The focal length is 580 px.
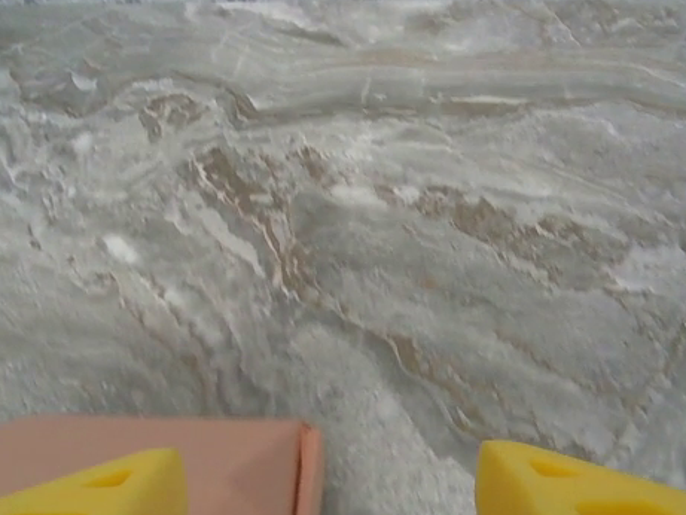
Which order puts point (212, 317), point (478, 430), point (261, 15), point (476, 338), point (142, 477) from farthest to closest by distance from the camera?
point (261, 15) → point (212, 317) → point (476, 338) → point (478, 430) → point (142, 477)

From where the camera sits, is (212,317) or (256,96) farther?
(256,96)

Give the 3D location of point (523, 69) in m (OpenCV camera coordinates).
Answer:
(0.125, -0.131, 0.407)

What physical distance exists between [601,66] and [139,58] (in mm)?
355

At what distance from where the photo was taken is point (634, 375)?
0.290 m

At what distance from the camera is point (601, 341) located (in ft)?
0.986

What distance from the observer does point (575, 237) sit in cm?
33.4

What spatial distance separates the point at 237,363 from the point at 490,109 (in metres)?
0.235

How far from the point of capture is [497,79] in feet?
1.331

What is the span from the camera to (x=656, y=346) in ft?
0.971

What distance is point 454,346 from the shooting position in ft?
1.016

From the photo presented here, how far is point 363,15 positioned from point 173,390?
32.2cm

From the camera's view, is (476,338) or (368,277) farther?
(368,277)

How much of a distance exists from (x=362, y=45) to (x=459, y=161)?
137mm

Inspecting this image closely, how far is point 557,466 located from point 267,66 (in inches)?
16.34

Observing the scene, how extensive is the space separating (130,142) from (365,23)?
0.204 m

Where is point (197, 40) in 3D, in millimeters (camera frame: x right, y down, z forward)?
(-121, -179, 474)

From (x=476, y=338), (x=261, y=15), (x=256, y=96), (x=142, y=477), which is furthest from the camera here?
(x=261, y=15)

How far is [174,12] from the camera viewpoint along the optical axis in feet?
1.638

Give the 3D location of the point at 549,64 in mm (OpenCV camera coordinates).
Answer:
(144, -134, 406)

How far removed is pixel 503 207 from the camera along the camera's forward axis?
0.350 m

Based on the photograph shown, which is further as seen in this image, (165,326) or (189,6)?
(189,6)

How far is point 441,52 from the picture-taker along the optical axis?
1.400 ft
